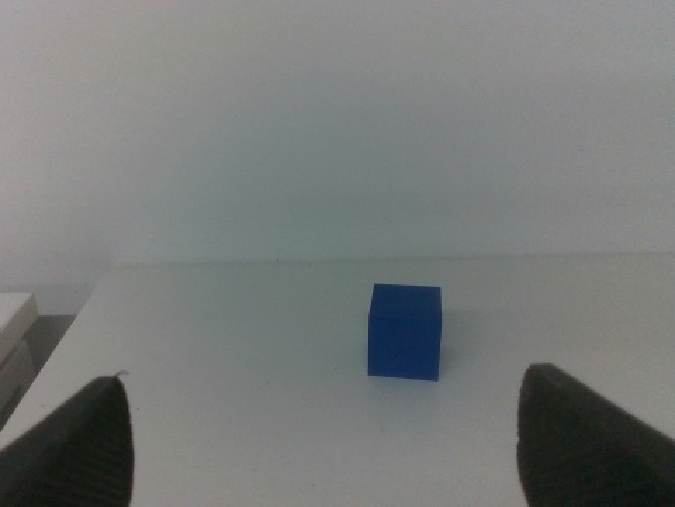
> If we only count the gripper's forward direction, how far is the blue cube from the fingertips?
30.6cm
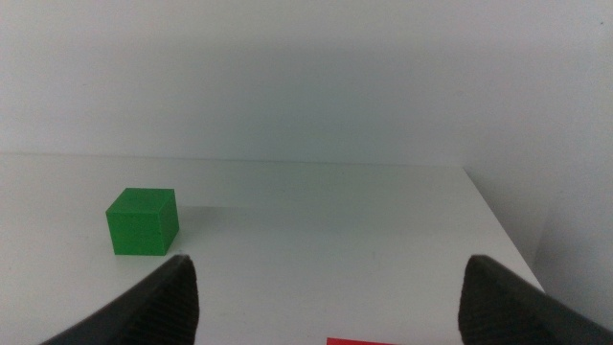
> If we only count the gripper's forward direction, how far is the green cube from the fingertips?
27.6cm
